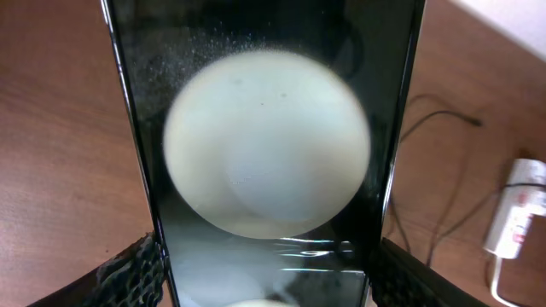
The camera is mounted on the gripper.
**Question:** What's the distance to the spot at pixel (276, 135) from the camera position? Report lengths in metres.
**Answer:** 0.078 metres.

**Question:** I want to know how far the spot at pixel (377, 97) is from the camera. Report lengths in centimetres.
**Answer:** 7.5 centimetres.

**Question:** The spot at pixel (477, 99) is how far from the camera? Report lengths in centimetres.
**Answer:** 52.4 centimetres.

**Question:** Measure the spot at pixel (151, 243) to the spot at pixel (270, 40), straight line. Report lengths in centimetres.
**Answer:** 7.3 centimetres.

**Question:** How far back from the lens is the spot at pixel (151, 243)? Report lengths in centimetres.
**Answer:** 9.0 centimetres.

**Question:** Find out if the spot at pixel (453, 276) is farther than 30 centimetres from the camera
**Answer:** Yes.

